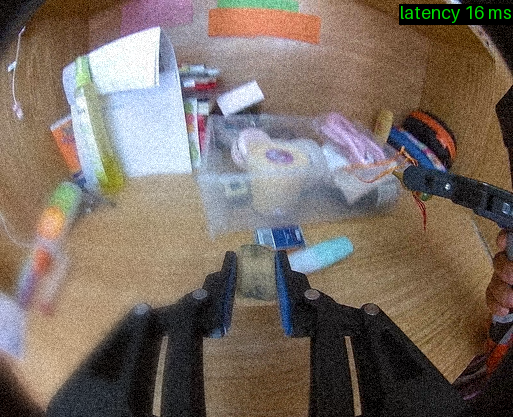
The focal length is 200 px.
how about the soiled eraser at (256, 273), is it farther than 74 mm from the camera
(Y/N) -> Y
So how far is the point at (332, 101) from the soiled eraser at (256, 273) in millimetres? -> 392
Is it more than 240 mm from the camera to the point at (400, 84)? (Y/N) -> Y
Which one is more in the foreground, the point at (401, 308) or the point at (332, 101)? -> point at (401, 308)
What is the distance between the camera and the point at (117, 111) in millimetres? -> 208
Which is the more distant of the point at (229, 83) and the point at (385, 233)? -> point at (229, 83)
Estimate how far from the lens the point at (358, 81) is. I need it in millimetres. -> 319
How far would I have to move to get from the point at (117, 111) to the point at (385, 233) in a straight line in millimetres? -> 402
